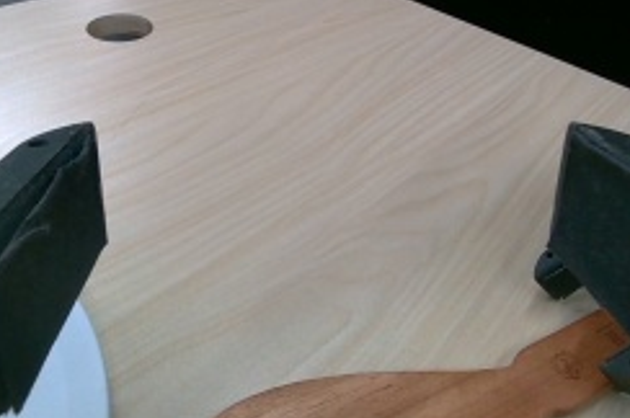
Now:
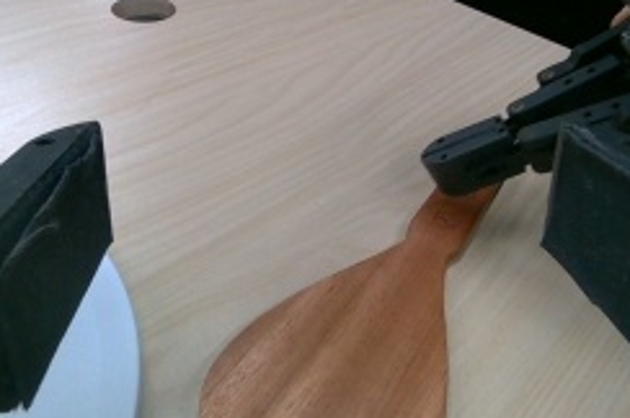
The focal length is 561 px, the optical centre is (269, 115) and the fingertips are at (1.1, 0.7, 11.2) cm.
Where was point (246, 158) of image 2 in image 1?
[225, 184]
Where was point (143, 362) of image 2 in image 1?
[113, 413]
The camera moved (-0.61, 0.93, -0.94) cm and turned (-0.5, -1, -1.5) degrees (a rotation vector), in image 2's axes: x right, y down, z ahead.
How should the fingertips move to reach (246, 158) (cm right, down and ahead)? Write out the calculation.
In image 1: (225, 184)
Lens distortion: small
With the camera's turn undone = (225, 184) rotated by (0.5, 1, 1.5) degrees = (233, 178)
Parallax in y = 178 − 158 = 20 px
Pixels from centre = 178 − 115 = 63 px
Depth = (focal length × move down − pixels from centre × move ahead) / parallax = (561 × 0.93 − 63 × (-0.94)) / 20 = (521.73 − (-59.22)) / 20 = 580.95 / 20 = 29.0 cm
Right of the camera = (x − centre x) × depth / focal length = (246 − 269) × 29.0 / 561 = -1.2 cm
Down from the camera = (y − centre y) × depth / focal length = (158 − 115) × 29.0 / 561 = 2.2 cm
From the fingertips = (right, down, depth) − fingertips = (-1.2, 2.2, 29.0) − (1.1, 0.7, 11.2) = (-2.3, 1.5, 17.8) cm
Between the fingers? no
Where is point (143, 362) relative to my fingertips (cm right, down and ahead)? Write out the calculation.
In image 1: (113, 413)
Lens distortion: small
With the camera's turn undone = (113, 413) rotated by (0.5, 1, 1.5) degrees = (117, 401)
Parallax in y = 401 − 362 = 39 px
Pixels from centre = 401 − 115 = 286 px
Depth = (focal length × move down − pixels from centre × move ahead) / parallax = (561 × 0.93 − 286 × (-0.94)) / 39 = (521.73 − (-268.84)) / 39 = 790.57 / 39 = 20.3 cm
Right of the camera = (x − centre x) × depth / focal length = (143 − 269) × 20.3 / 561 = -4.6 cm
Down from the camera = (y − centre y) × depth / focal length = (362 − 115) × 20.3 / 561 = 8.9 cm
From the fingertips = (right, down, depth) − fingertips = (-4.6, 8.9, 20.3) − (1.1, 0.7, 11.2) = (-5.7, 8.2, 9.1) cm
Between the fingers? no
